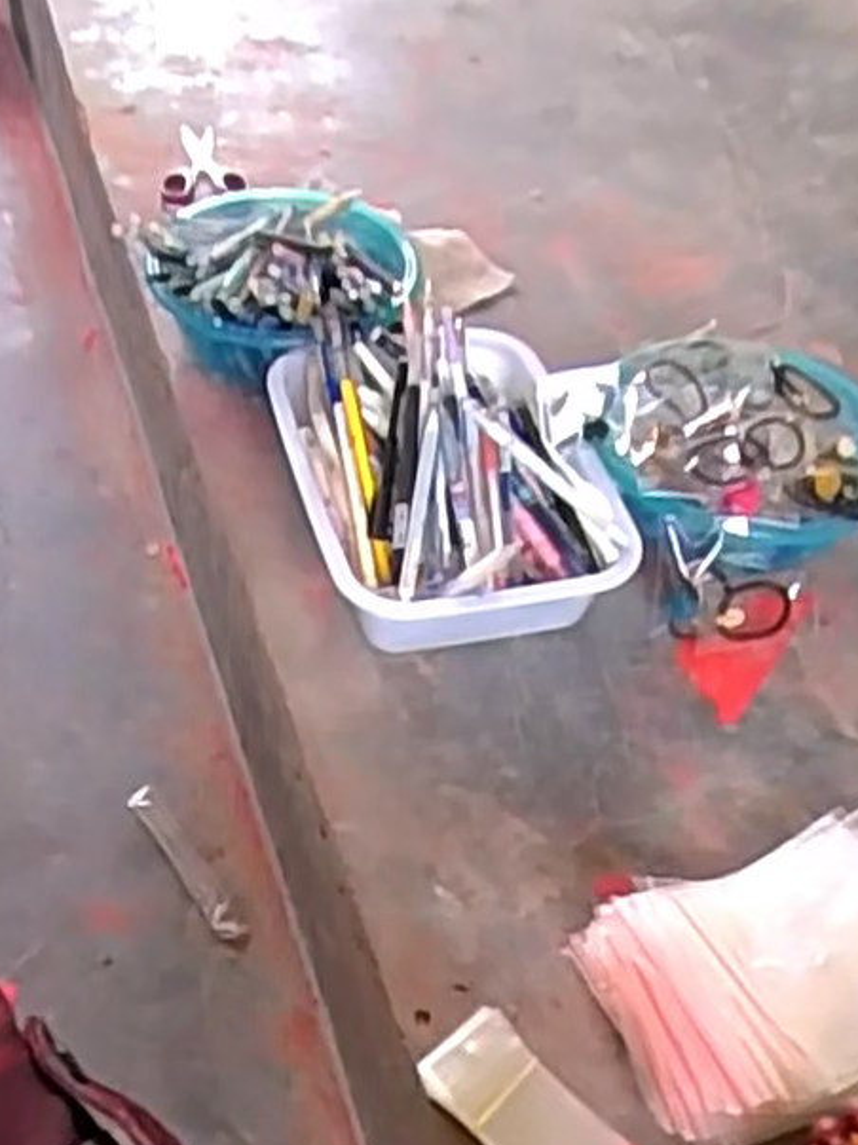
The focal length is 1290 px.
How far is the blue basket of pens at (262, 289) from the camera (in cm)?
109.3
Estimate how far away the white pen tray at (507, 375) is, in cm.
92.4
